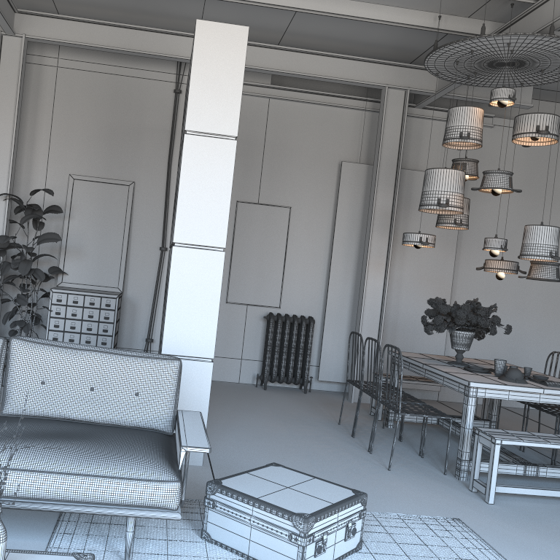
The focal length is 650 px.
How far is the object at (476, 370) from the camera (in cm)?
576.2
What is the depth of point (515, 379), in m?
5.671
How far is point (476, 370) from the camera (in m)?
5.755
